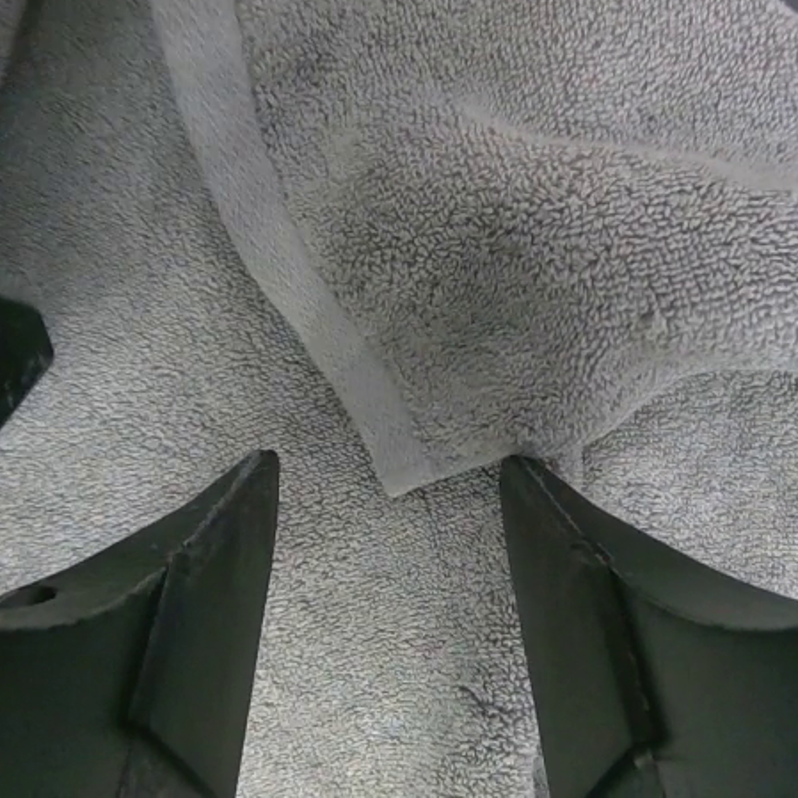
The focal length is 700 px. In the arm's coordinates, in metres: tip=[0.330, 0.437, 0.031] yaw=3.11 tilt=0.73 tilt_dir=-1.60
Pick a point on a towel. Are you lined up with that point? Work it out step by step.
Towel: pixel (391, 215)
Going straight down, the gripper lands at: (388, 456)
Error right in the image: about 0.001 m
Error up in the image: about 0.053 m
Image right, in the arm's axes = (cos(yaw), sin(yaw)) = (cos(3.11), sin(3.11)) = (-1.000, 0.032)
Image up, in the arm's axes = (-sin(yaw), cos(yaw)) = (-0.032, -1.000)
Move = error right * image right + error up * image up = 0.001 * (-1.000, 0.032) + 0.053 * (-0.032, -1.000) = (-0.003, -0.053) m
Goal = tip + move = (0.330, 0.437) + (-0.003, -0.053) = (0.327, 0.384) m
Distance to move = sqrt((-0.003)^2 + (-0.053)^2) = 0.053 m
Lined up (within 0.02 m)? 0.053 >= 0.02, so no
